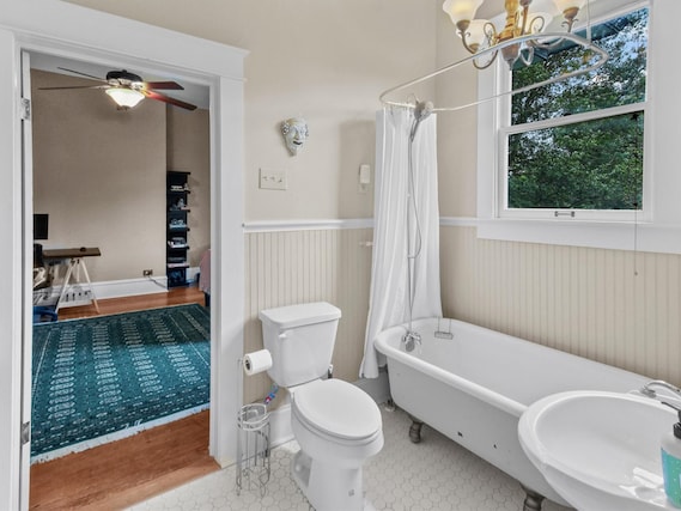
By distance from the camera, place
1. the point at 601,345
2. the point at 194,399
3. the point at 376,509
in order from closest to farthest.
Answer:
the point at 376,509 → the point at 601,345 → the point at 194,399

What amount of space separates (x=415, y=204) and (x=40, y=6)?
200cm

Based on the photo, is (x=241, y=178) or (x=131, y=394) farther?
(x=131, y=394)

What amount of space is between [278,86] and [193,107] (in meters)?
3.40

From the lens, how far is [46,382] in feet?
8.61

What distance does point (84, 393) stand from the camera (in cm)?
250

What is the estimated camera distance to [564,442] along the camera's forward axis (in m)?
1.41

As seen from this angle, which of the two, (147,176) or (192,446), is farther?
(147,176)

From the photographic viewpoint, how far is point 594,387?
5.98 ft

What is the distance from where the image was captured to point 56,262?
4898 mm

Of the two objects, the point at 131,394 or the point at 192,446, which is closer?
the point at 192,446

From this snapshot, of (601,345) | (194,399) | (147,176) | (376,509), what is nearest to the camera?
(376,509)

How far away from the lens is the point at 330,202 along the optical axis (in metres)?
2.27

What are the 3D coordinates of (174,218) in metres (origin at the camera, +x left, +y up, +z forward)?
(2.70, 0.60, 6.12)

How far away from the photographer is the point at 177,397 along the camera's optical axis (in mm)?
2495

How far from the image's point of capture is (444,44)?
104 inches

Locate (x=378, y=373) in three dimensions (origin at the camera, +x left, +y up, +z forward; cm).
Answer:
(-25, -77, 248)

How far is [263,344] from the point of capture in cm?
201

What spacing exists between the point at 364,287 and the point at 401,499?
1170 millimetres

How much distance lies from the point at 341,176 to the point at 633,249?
1.54m

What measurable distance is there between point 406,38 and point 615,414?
2.41 meters

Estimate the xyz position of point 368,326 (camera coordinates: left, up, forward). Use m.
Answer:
(-0.17, -0.44, 2.36)

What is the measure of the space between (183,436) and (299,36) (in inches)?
91.0
